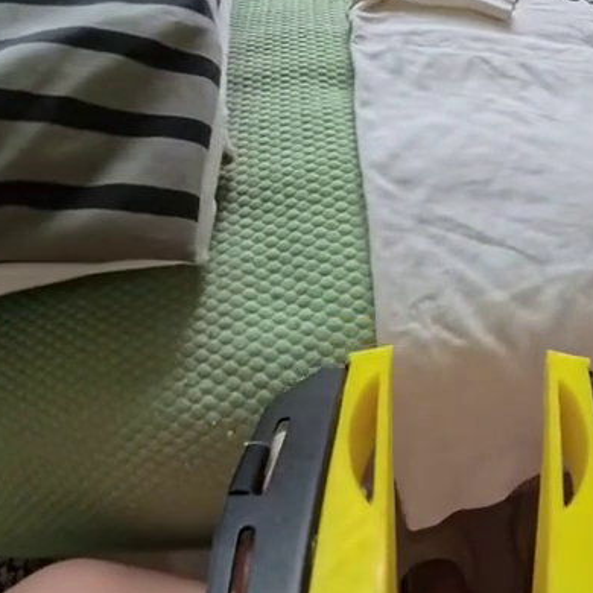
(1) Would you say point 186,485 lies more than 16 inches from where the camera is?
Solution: No.
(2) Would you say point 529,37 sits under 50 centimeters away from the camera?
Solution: Yes.
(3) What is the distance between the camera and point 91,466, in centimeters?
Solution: About 22.4 centimeters.
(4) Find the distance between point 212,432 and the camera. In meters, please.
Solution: About 0.217 meters.
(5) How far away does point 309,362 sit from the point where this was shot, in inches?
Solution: About 8.5 inches.
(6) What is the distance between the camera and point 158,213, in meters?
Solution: About 0.208 meters.
